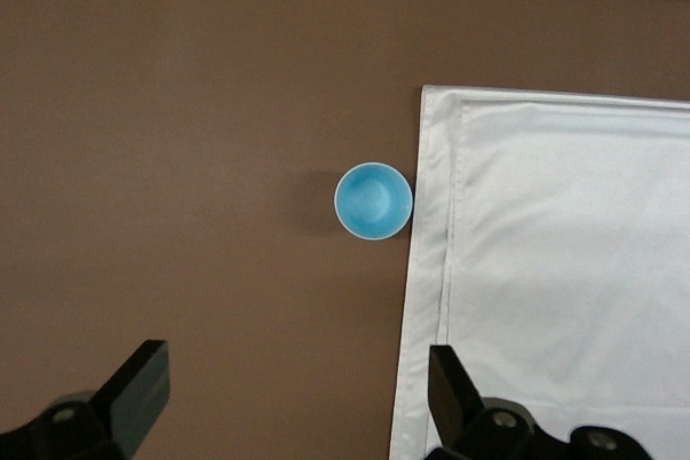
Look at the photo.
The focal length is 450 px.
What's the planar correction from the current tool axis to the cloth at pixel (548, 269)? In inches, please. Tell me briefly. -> Go 10.6in to the right and 2.1in down.
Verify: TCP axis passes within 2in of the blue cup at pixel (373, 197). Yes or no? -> no
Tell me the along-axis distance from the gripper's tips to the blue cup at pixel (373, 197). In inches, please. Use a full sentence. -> Along the tool axis, the blue cup at pixel (373, 197) sits beyond the tool tip by 13.7in.
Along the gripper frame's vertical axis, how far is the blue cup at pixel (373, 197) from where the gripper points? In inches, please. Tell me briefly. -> It's 1.2in up.
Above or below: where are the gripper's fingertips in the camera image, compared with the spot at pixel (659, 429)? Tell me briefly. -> The gripper's fingertips appear above the spot at pixel (659, 429) in the camera image.
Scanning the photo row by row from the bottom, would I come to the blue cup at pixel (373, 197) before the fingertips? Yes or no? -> No.
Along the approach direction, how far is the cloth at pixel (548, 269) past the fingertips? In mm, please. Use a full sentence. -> The remaining forward travel before the fingers are even with the cloth at pixel (548, 269) is 349mm.
